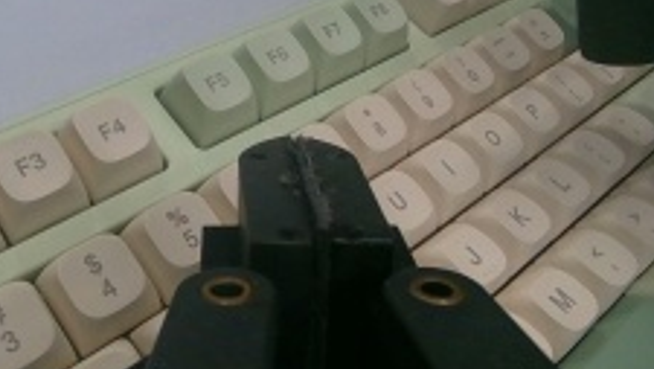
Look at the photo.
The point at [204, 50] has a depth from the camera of 15.3 centimetres.
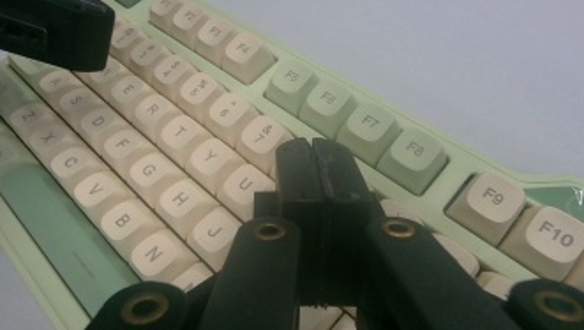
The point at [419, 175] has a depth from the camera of 12.9 centimetres.
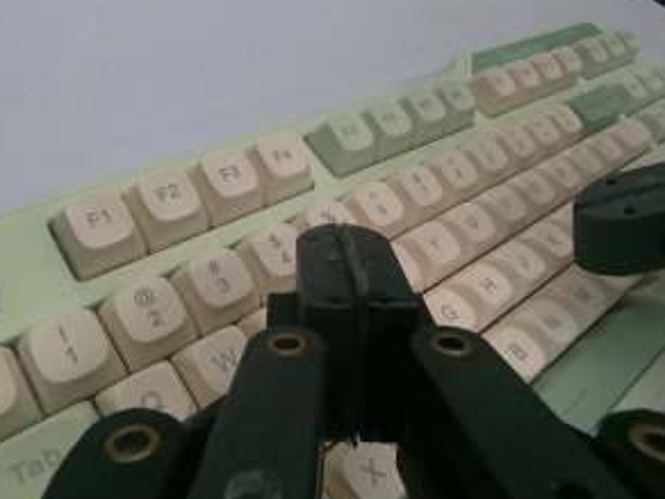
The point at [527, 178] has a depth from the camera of 18.9 centimetres.
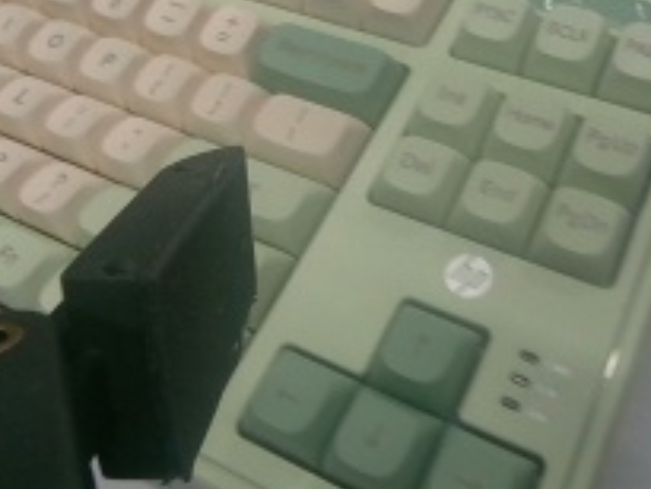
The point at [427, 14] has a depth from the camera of 17.3 centimetres.
